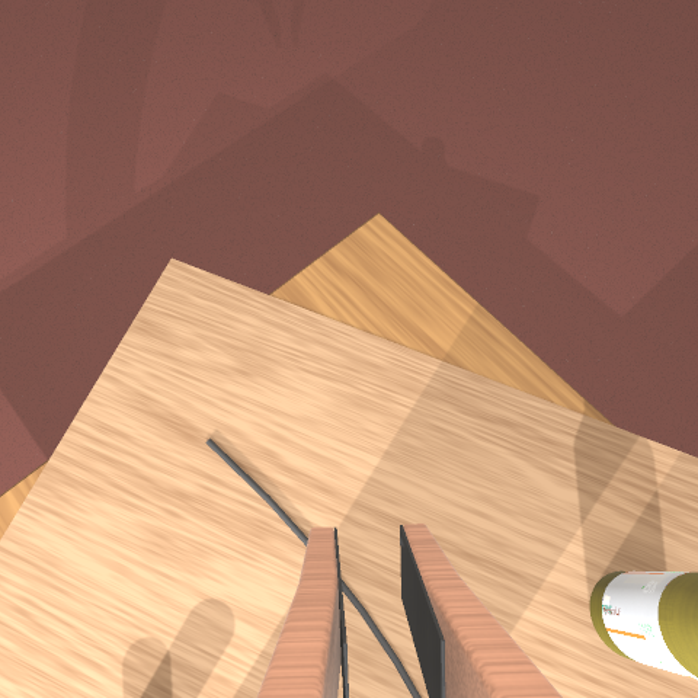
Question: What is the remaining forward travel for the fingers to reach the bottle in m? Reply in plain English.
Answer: Along the gripper's pointing direction, the bottle lies ahead of the fingertips by 0.11 meters.

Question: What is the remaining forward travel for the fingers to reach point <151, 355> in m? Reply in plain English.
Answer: Along the gripper's pointing direction, point <151, 355> lies ahead of the fingertips by 0.27 meters.

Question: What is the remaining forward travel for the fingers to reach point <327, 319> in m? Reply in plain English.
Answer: Along the gripper's pointing direction, point <327, 319> lies ahead of the fingertips by 0.28 meters.

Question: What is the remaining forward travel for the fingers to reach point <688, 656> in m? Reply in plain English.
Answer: Along the gripper's pointing direction, point <688, 656> lies ahead of the fingertips by 0.11 meters.

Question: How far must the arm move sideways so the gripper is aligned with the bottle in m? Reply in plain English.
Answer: The left-right offset of the bottle with respect to the end effector is 0.16 meters right.

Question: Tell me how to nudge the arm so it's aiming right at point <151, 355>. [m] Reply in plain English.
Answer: The sideways and vertical offset from the gripper's axis to point <151, 355> is 0.13 meters left and 0.01 meters up.

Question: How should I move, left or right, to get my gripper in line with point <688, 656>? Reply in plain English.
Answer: Relative to the end effector, point <688, 656> falls on the right.

